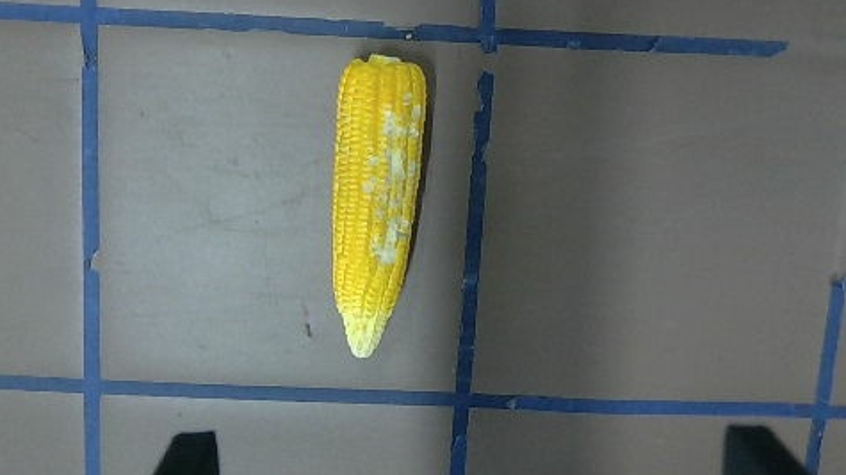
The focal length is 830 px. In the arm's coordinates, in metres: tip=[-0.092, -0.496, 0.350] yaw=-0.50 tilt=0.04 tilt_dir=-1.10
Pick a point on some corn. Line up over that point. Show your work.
Corn: at (382, 109)
Where the gripper would land: (408, 179)
Gap right in the picture ~ -0.014 m
Gap up in the picture ~ 0.041 m
Picture right, in the arm's axes = (cos(yaw), sin(yaw)) = (cos(-0.50), sin(-0.50)) = (0.878, -0.479)
Picture up, in the arm's axes = (-sin(yaw), cos(yaw)) = (0.479, 0.878)
Move = gap right * picture right + gap up * picture up = -0.014 * (0.878, -0.479) + 0.041 * (0.479, 0.878) = (0.007, 0.043) m
Goal = tip + move = (-0.092, -0.496) + (0.007, 0.043) = (-0.085, -0.453) m
Distance to move = sqrt(0.007**2 + 0.043**2) = 0.044 m
Already lined up (within 0.02 m)? 0.044 >= 0.02, so no
